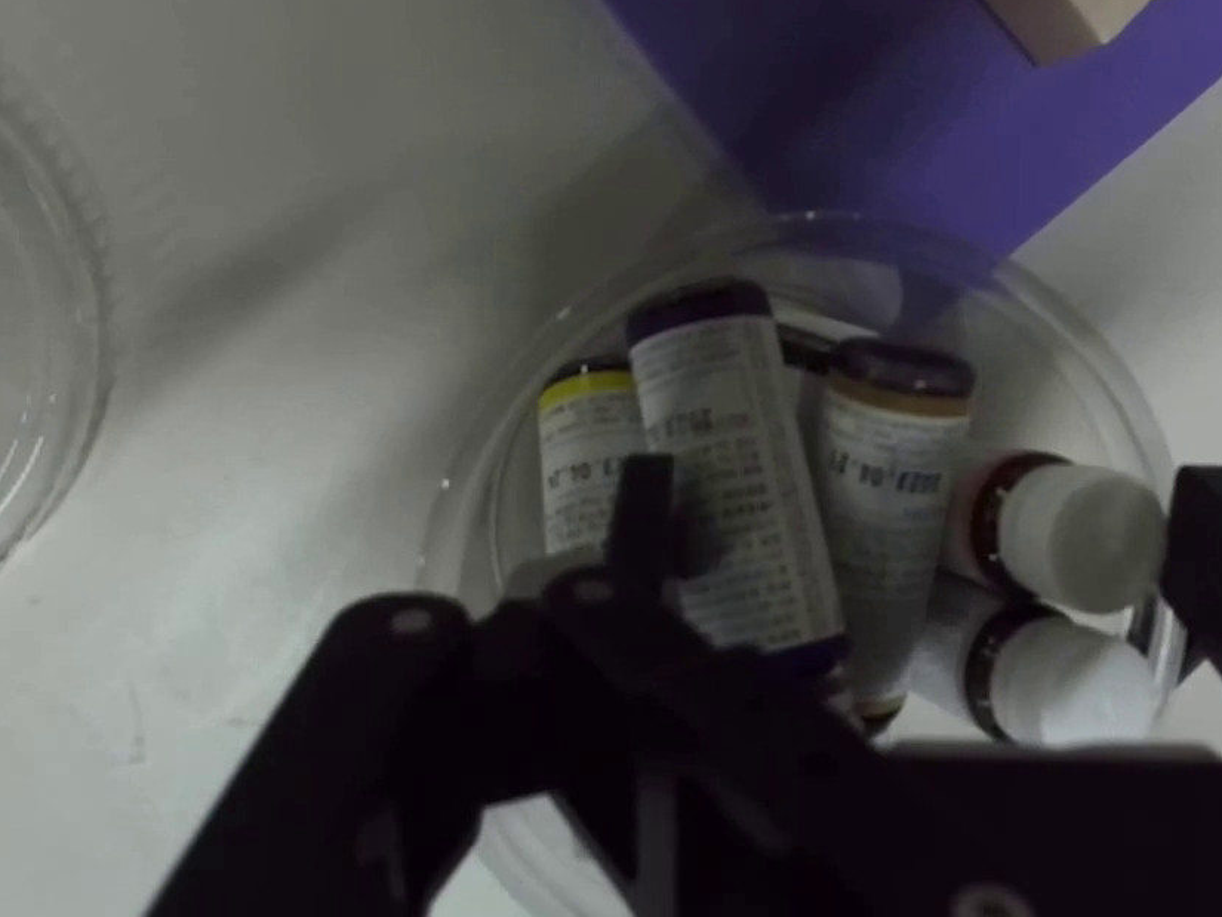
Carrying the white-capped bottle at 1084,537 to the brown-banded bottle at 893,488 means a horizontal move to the left in the frame.
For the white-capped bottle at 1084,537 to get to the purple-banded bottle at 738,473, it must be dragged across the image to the left.
